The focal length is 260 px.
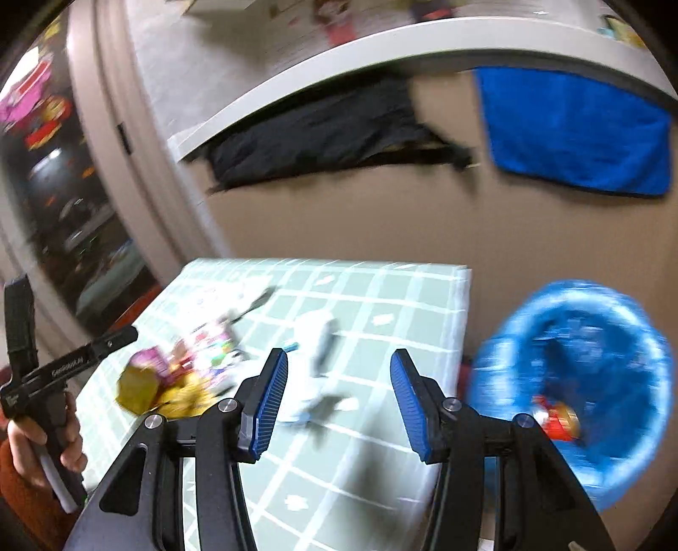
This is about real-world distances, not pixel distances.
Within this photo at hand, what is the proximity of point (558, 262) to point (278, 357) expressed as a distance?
0.477 metres

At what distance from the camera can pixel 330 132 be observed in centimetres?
43.1

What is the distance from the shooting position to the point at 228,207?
0.826 meters

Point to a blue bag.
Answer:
(572, 382)

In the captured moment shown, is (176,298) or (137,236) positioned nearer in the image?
(176,298)

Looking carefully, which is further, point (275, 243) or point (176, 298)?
point (275, 243)

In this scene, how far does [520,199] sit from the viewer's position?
12.68 inches

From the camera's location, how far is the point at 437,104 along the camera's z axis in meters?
0.304

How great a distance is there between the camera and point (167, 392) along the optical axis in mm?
277

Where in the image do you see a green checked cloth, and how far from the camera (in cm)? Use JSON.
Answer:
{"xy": [382, 297], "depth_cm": 29.8}

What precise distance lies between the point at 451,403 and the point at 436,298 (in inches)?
8.35

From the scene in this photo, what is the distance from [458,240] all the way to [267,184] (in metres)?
0.493

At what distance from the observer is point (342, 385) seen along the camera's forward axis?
0.230 meters

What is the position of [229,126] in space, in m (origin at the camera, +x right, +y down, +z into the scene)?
(-0.283, -0.421, 0.548)

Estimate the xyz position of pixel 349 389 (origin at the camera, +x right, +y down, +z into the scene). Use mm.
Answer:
(11, 92, 224)

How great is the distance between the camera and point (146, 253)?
77.7 cm

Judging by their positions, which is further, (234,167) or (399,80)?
(234,167)

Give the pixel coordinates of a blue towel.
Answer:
(576,127)

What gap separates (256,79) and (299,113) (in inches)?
33.90

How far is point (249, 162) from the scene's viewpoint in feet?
1.967
